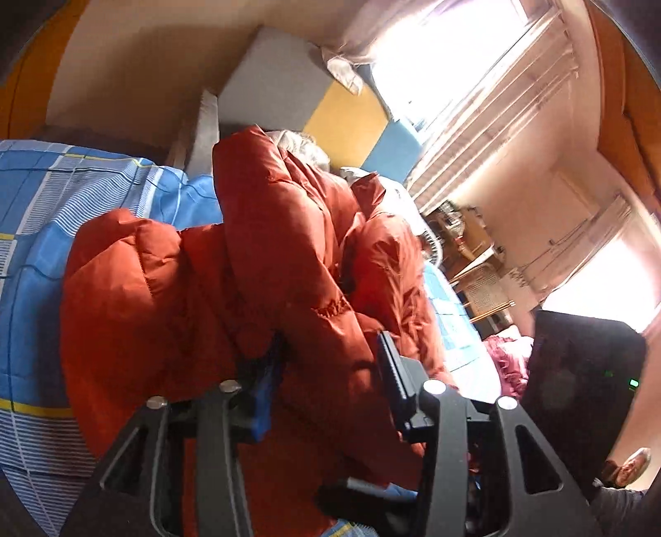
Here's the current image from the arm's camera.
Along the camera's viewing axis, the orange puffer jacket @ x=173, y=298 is 14.5cm out.
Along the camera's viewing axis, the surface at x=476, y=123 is 122.6cm out.
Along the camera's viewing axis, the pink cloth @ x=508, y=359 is 100.5cm out.
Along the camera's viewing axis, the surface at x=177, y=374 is 12.5cm out.
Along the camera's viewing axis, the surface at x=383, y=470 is 10.6cm out.
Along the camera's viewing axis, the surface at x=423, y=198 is 172.2cm out.
